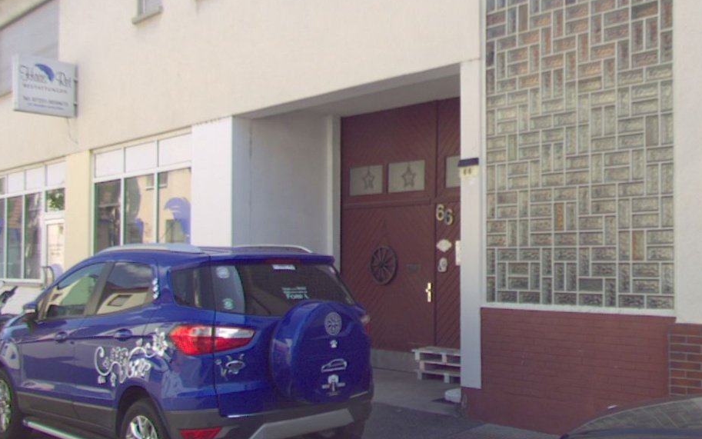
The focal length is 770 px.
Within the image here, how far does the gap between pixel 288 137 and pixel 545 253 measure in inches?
205

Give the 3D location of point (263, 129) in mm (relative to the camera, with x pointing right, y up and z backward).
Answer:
(-1145, 1164, -10557)

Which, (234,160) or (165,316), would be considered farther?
(234,160)

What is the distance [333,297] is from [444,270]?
12.8 ft

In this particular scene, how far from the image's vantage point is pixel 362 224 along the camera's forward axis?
434 inches

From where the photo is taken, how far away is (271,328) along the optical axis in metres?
4.89

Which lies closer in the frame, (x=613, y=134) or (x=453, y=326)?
(x=613, y=134)

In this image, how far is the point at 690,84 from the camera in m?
5.47

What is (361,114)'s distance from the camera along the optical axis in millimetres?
11133

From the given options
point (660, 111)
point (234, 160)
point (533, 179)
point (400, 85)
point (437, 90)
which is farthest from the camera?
point (234, 160)

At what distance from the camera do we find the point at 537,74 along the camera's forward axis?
22.0ft

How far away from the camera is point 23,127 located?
1579 cm

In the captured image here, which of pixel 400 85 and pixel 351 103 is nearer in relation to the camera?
pixel 400 85

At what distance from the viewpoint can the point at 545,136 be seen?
657 centimetres

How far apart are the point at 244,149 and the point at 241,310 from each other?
562 centimetres

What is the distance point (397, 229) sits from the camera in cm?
1045

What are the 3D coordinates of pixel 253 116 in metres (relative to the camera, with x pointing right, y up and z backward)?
(-1.25, 1.31, -10.34)

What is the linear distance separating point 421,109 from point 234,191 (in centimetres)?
266

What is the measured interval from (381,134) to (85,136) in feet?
18.5

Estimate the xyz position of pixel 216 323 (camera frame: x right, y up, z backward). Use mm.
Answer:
(-818, -627, -4855)

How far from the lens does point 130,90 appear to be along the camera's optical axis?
491 inches

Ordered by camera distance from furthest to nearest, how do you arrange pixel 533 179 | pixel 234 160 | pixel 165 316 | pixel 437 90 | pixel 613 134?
pixel 234 160 > pixel 437 90 > pixel 533 179 > pixel 613 134 > pixel 165 316

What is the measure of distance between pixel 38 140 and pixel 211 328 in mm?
11603
